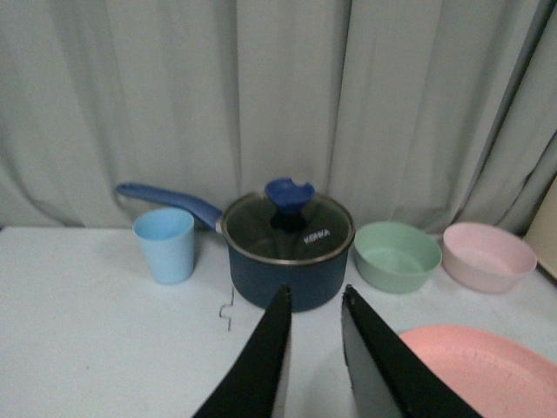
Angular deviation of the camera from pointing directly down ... 59°
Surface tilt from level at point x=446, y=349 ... 38°
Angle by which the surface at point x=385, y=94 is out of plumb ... 8°
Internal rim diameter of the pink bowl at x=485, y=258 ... 11 centimeters
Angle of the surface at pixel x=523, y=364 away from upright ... 44°
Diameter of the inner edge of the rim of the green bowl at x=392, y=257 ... 11 centimeters
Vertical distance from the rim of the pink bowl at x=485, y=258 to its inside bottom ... 4 centimeters
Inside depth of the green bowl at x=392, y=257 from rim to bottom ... 4 centimeters
